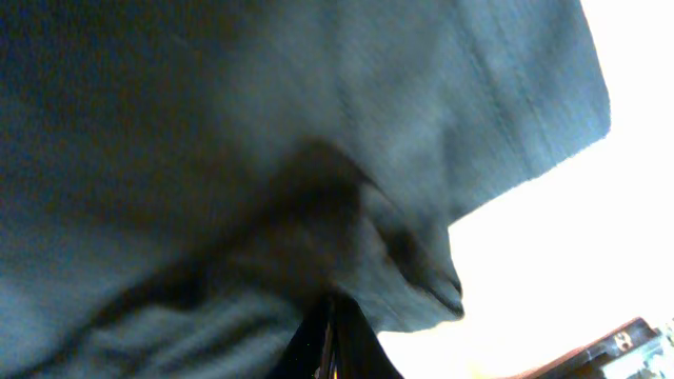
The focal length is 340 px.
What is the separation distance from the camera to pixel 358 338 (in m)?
0.066

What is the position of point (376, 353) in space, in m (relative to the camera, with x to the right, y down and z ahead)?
(0.008, 0.030, 0.061)

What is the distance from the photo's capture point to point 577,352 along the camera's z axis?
0.888ft

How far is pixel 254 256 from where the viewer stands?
10.4 centimetres

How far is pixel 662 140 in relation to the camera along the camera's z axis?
12.7cm

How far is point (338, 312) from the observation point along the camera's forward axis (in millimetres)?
79

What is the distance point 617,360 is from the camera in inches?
10.65

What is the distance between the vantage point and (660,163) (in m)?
0.137

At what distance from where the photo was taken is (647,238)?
179 mm

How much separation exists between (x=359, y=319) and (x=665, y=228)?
0.652 feet

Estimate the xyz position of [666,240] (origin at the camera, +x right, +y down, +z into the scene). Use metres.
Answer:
(0.186, 0.029, 0.189)

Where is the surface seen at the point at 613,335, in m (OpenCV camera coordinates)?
(0.221, 0.116, 0.268)

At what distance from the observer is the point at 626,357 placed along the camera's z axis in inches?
10.64
